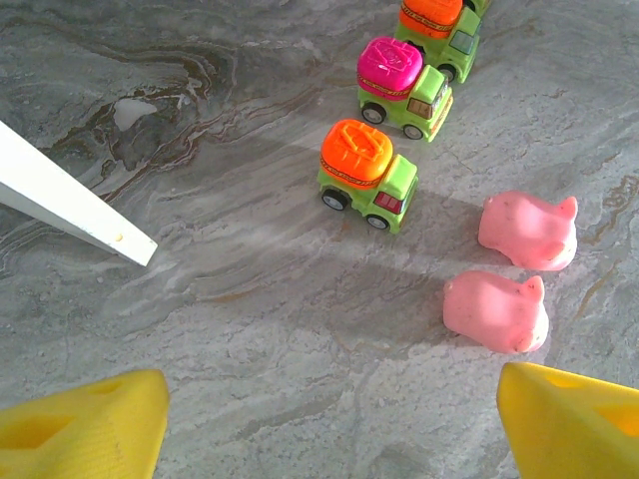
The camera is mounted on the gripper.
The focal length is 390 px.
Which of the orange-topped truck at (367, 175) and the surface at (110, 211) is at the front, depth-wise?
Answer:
The nearer one is the surface at (110, 211).
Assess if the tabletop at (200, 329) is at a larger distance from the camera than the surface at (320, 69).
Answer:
No.
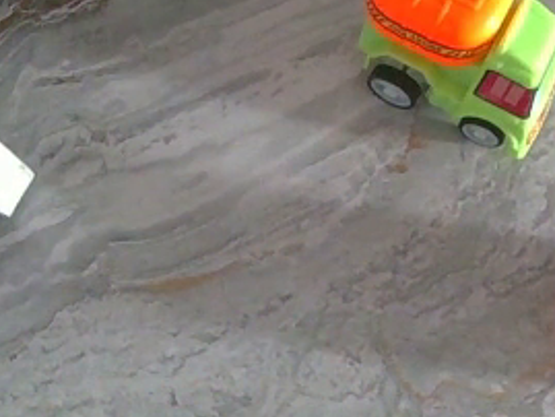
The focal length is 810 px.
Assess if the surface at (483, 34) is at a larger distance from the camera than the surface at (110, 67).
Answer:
No.
